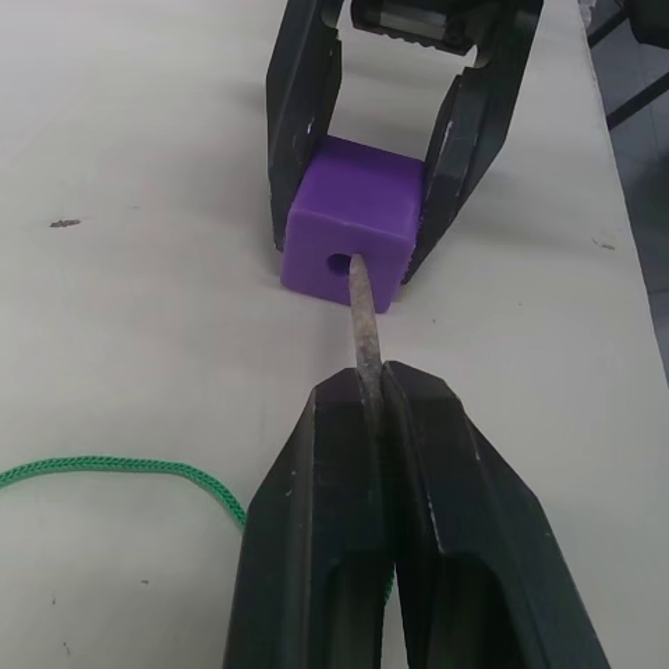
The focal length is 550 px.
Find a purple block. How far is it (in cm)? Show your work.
Location: (358, 198)
Opposite edges: (332, 300), (373, 148)
Apparent span = √((373 - 332)² + (300 - 148)²) = 157 px
Actual span ≈ 4.2 cm
Depth = focal length × actual span / apparent span = 550 × 4.2 / 157 = 14.7 cm
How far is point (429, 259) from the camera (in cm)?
16.5
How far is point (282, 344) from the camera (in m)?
0.14
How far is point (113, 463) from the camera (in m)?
0.12
